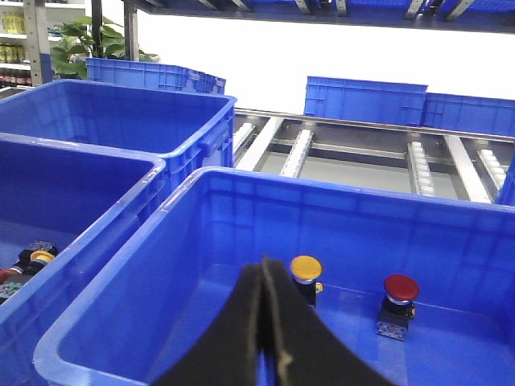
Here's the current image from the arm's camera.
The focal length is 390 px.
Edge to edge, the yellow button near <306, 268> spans 1.4 inches.
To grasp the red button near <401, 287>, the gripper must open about 1.4 inches.
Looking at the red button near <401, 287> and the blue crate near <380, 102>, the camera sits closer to the red button.
